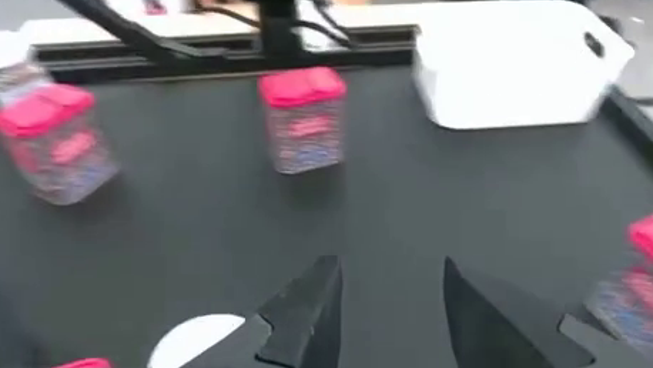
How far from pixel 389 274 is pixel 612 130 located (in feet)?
1.045

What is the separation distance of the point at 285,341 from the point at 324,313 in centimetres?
1.5

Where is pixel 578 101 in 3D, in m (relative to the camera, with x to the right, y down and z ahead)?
(0.265, -0.086, 0.475)

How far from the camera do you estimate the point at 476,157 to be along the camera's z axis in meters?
0.458

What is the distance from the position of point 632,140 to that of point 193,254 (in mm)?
451

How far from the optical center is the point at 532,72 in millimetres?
450

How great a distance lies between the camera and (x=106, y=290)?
350 mm

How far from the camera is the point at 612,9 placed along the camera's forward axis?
2.903 metres

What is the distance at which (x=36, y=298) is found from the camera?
1.131 feet

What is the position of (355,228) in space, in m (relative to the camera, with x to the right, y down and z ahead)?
(0.025, 0.038, 0.389)

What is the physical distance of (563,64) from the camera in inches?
17.71

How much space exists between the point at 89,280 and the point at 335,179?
0.721 feet

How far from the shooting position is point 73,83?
57.3 centimetres

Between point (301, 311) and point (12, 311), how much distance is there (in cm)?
28.4

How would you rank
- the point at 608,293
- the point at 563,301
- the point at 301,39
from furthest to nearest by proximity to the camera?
the point at 301,39, the point at 563,301, the point at 608,293

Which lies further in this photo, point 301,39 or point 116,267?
point 301,39

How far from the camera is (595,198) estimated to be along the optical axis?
40.9cm

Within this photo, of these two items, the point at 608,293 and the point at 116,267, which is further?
the point at 116,267

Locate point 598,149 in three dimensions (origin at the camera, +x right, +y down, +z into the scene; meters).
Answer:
(0.280, -0.036, 0.463)

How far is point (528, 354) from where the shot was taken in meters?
0.062

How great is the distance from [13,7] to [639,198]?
3.204 metres

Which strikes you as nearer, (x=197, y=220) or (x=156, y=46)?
(x=197, y=220)

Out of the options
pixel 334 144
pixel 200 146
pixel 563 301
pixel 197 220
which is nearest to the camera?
pixel 563 301
